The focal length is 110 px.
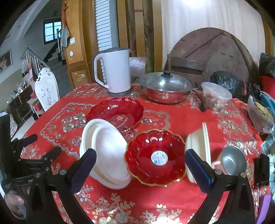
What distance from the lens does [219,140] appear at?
27.8 centimetres

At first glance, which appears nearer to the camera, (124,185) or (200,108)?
(124,185)

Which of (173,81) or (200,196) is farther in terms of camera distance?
(173,81)

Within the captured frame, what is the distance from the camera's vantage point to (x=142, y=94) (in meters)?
0.542

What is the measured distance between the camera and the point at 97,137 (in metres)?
0.191

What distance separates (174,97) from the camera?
40.2 cm

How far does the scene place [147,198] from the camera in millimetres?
182

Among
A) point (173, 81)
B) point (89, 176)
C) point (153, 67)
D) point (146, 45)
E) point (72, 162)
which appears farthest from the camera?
point (153, 67)

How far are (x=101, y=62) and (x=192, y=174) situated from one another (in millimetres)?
1297

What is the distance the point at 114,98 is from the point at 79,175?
368 mm

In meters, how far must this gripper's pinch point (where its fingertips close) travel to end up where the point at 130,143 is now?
0.144

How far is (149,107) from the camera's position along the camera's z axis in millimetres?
444

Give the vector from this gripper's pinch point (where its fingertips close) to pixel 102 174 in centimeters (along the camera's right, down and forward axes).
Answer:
(-6.6, 6.0, 2.9)

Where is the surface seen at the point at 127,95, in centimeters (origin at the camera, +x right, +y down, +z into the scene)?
(-6.4, -11.7, 53.4)

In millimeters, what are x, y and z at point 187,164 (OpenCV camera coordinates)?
(50, 48, 96)

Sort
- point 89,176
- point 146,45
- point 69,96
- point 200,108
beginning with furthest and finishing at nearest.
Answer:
1. point 146,45
2. point 69,96
3. point 200,108
4. point 89,176

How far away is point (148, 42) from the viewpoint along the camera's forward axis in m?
0.849

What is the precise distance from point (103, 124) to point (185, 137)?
24.3 centimetres

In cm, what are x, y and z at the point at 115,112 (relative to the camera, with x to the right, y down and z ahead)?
(-9.7, -2.5, 41.2)

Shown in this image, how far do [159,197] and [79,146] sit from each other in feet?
0.911

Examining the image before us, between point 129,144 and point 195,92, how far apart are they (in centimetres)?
49.3

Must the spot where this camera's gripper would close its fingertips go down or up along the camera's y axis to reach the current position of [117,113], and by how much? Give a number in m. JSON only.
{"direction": "up", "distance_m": 0.057}

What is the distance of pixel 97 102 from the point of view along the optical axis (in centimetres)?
49.7

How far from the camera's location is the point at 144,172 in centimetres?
23.1

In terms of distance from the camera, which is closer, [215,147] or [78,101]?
[215,147]

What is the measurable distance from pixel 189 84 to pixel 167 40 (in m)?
0.740

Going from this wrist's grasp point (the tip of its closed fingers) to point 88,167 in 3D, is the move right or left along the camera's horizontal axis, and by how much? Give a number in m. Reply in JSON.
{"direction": "left", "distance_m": 0.050}
